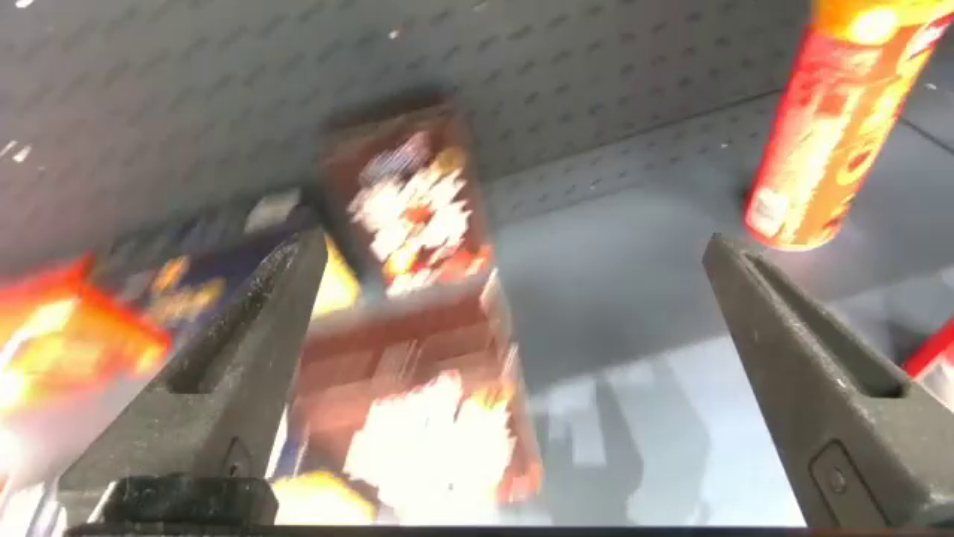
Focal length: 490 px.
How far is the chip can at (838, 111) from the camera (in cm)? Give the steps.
Physical span ≈ 6.8 cm
Endpoints: (789, 84), (887, 138)
Span in the image = √((887 − 789)² + (138 − 84)²) = 112 px
Depth = focal length × physical span / span in the image = 490 × 6.8 / 112 = 29.8 cm
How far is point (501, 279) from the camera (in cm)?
40.3
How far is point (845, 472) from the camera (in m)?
0.071
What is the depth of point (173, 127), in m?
0.316
